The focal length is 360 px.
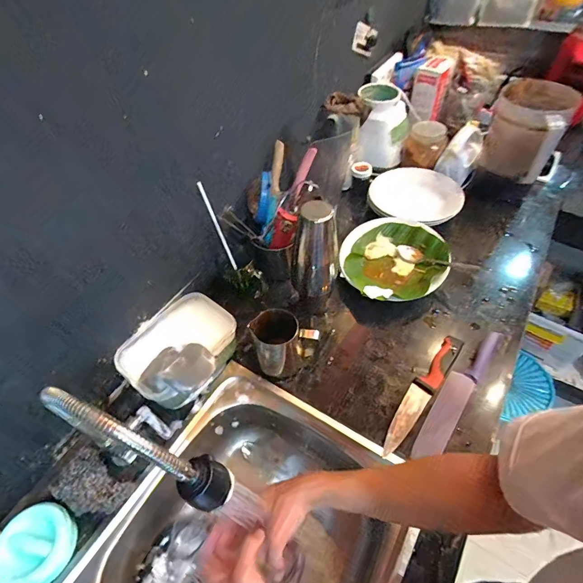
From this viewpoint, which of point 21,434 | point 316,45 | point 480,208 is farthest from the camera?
point 480,208

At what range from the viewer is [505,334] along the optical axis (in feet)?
2.285

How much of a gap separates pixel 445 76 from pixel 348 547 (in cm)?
122.8

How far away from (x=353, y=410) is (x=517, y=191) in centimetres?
69.6

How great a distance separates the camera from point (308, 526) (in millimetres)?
612

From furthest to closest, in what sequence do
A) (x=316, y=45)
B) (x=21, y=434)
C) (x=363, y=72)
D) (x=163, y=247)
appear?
(x=363, y=72) → (x=316, y=45) → (x=163, y=247) → (x=21, y=434)

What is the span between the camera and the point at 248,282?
2.499 ft

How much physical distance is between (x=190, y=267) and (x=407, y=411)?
0.487m

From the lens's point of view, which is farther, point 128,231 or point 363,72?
point 363,72

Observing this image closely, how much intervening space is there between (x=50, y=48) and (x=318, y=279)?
21.12 inches

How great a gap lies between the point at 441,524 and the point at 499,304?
490mm

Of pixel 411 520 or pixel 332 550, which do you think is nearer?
pixel 411 520

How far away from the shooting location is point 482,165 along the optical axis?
3.273 ft

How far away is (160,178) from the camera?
634mm

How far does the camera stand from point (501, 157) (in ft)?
3.074

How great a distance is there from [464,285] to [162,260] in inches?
24.94

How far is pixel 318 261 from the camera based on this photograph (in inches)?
25.78

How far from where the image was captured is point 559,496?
0.299 meters

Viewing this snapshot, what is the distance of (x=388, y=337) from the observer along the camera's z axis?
0.712m

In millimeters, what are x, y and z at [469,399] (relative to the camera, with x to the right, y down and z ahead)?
(309, 187, 621)

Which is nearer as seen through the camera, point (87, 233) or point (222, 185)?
point (87, 233)

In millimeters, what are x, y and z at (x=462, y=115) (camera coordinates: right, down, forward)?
(548, -563, 1147)

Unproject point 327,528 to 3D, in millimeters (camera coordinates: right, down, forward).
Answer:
(62, 407, 613)
